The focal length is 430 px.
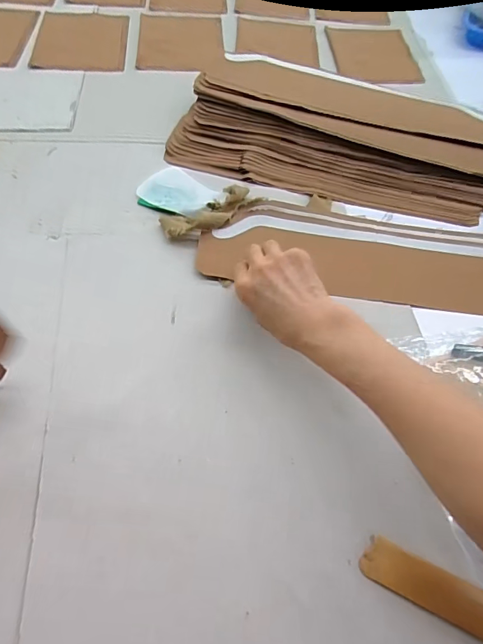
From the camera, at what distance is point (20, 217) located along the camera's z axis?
1.657ft

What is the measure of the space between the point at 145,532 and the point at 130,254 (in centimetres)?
28.5

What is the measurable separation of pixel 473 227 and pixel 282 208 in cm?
24.2

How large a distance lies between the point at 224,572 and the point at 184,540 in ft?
0.124

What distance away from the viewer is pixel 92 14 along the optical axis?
2.607 feet

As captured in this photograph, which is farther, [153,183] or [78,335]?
[153,183]

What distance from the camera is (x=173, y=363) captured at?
1.346ft

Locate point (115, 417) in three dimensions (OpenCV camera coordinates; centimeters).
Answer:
(-10.9, 8.3, 37.7)

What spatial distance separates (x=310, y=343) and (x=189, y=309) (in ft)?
0.474

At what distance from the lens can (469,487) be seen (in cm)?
26.8

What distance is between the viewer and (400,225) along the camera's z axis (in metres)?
0.539

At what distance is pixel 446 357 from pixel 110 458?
1.081 ft

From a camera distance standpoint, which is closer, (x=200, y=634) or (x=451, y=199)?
(x=200, y=634)

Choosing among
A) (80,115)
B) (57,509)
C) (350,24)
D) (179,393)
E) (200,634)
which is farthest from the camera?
(350,24)

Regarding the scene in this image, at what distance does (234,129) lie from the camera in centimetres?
58.9

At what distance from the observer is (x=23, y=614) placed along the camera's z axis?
29.3cm

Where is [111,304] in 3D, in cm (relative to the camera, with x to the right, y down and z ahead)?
(-13.4, -1.8, 44.5)

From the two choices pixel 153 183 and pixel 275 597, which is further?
pixel 153 183

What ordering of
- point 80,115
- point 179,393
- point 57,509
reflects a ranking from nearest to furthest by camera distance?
point 57,509, point 179,393, point 80,115

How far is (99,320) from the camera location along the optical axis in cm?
43.3

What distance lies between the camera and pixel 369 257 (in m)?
0.512

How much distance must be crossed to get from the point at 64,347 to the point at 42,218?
0.603 ft

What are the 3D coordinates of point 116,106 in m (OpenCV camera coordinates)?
(-0.185, -0.319, 0.641)
